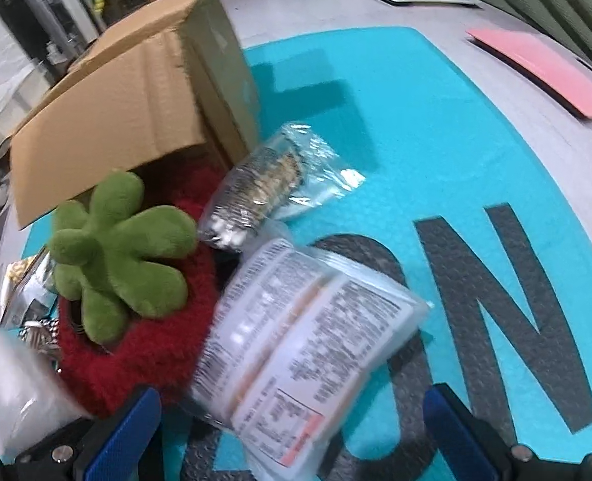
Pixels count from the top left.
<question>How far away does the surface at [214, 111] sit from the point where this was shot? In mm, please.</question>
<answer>about 191 mm</answer>
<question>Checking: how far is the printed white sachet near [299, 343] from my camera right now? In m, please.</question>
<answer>about 0.124 m</answer>
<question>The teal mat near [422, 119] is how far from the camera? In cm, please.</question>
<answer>about 27.2 cm</answer>
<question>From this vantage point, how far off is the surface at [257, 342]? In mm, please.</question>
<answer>about 128 mm</answer>
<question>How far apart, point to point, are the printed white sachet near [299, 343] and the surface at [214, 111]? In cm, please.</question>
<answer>about 15.6 cm</answer>
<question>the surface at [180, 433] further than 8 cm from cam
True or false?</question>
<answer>true</answer>
